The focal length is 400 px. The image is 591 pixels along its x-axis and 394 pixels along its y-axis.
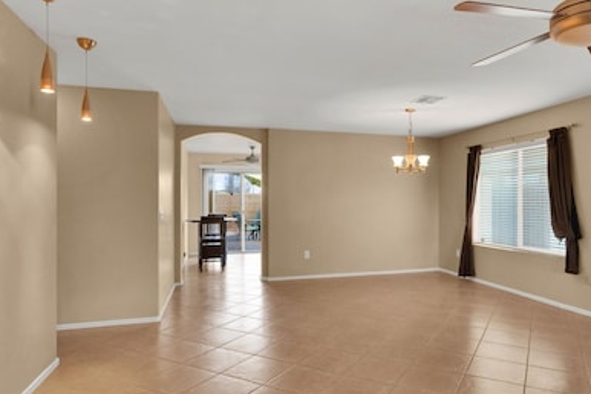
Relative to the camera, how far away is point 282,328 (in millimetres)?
4285

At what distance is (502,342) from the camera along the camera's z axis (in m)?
3.60

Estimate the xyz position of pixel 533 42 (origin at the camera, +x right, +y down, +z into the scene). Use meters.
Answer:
(1.33, -0.86, 2.10)

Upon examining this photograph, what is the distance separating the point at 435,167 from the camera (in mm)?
7521

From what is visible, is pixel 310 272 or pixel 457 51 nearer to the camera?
pixel 457 51

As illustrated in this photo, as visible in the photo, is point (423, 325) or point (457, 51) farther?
point (423, 325)

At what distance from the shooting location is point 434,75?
12.5 ft

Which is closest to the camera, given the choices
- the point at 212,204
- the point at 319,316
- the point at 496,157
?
the point at 319,316

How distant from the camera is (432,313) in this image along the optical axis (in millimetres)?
4655

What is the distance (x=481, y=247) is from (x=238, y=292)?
400 centimetres

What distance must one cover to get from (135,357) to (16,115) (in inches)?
82.9

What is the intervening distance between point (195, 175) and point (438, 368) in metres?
8.68

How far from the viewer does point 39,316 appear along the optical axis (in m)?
3.17

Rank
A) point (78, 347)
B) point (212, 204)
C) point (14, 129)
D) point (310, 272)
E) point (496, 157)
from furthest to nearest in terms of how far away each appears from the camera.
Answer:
point (212, 204) > point (310, 272) > point (496, 157) > point (78, 347) > point (14, 129)

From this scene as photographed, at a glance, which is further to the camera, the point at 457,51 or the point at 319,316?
the point at 319,316

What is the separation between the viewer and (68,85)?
4.55 metres

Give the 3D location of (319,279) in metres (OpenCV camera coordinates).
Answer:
(0.46, 1.46, 6.90)

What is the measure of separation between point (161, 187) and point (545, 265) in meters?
5.04

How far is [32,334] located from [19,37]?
205 cm

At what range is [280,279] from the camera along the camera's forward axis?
6.89 metres

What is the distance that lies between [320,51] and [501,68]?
1.70m

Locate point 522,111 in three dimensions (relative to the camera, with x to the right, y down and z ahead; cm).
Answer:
(312, -117, 513)

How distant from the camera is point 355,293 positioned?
5834mm
